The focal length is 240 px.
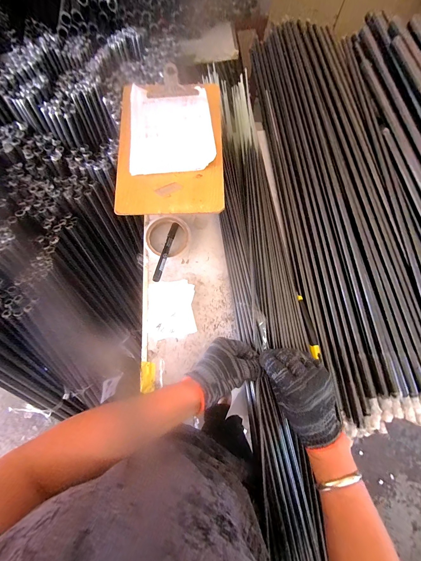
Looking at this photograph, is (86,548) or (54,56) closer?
(86,548)

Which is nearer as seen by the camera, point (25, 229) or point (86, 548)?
point (86, 548)

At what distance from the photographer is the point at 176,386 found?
33.3 centimetres

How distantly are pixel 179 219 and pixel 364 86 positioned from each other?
0.55 m

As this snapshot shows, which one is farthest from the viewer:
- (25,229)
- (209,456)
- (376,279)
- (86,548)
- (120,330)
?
(120,330)

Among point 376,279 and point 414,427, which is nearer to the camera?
point 376,279

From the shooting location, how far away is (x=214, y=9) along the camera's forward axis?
638 mm

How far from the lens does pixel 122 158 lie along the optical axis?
0.44m

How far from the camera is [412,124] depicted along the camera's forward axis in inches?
21.06

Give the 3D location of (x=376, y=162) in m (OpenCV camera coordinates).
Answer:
(0.356, -0.252, 0.520)

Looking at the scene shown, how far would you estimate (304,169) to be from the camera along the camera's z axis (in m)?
0.54

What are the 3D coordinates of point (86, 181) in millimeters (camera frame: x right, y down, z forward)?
(-339, -273, 664)

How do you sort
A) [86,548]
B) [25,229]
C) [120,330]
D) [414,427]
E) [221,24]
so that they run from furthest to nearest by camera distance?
[414,427]
[120,330]
[221,24]
[25,229]
[86,548]

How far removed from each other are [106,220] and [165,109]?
1.253 ft

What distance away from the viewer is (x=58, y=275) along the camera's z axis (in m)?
0.62

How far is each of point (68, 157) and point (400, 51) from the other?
2.823 ft

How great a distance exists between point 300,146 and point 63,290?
693mm

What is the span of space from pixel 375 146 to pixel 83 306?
87.7 centimetres

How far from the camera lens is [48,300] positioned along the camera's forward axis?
620 millimetres

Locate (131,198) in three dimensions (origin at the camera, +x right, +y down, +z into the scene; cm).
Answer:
(-13.7, -14.4, 42.2)

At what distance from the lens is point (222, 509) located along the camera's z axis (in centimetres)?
25.2

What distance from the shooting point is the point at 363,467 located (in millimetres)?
1120

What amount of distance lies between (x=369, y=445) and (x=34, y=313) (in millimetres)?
1480
